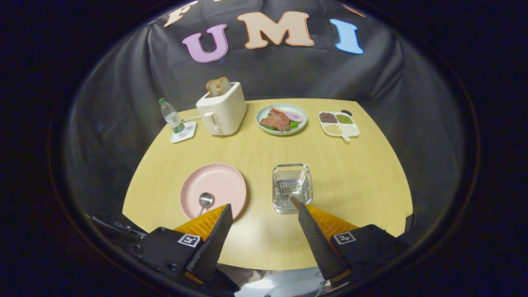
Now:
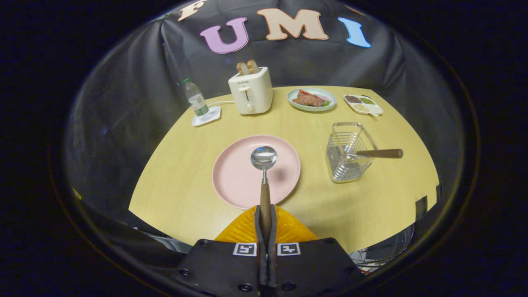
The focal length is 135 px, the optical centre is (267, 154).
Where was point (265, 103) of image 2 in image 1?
[232, 125]
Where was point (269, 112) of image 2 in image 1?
[237, 133]
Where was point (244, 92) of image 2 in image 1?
[210, 116]
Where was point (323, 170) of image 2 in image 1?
[269, 200]
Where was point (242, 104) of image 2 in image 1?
[209, 127]
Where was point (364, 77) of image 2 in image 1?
[349, 88]
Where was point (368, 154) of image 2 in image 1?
[296, 203]
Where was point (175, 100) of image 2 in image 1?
[159, 108]
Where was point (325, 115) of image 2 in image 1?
[290, 139]
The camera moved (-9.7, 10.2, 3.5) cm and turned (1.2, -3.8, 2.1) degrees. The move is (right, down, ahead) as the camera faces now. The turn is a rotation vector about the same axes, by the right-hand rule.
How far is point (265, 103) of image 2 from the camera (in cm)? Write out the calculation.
Match in image 1: (232, 125)
Lens distortion: too large to triangulate
Depth by eye ~ 45.7 cm
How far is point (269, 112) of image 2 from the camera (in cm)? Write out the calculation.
Match in image 1: (237, 133)
Lens distortion: too large to triangulate
Depth by eye ~ 50.0 cm
